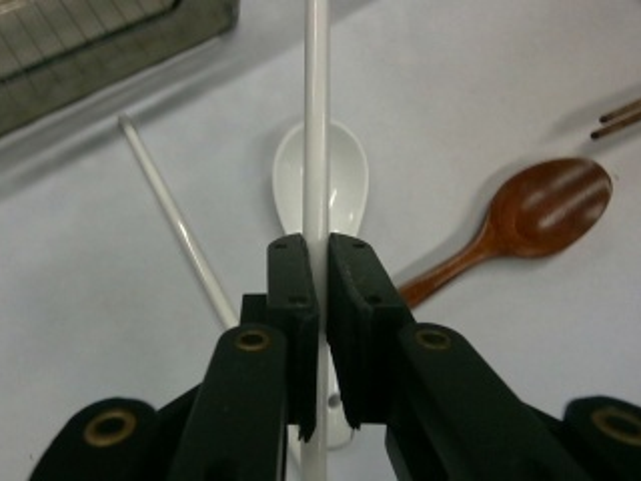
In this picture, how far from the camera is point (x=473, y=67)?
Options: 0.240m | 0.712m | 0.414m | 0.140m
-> 0.240m
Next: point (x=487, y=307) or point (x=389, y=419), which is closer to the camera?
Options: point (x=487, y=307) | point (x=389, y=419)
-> point (x=389, y=419)
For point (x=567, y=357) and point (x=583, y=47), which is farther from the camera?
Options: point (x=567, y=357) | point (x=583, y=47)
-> point (x=583, y=47)
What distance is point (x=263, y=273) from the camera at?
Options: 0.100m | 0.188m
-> 0.188m
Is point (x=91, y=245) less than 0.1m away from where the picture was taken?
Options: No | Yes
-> No
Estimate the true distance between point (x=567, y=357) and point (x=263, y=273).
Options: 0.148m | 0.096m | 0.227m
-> 0.148m
